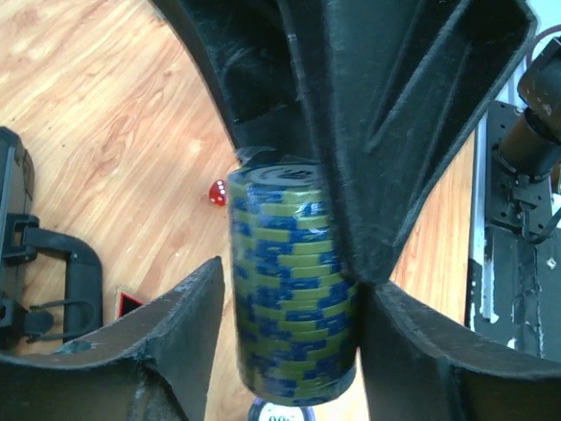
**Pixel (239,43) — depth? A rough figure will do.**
Roughly 13 cm.

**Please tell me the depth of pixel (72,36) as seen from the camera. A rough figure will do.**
50 cm, roughly.

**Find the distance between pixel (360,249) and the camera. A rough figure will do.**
10 cm from the camera.

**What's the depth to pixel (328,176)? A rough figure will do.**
Maybe 10 cm.

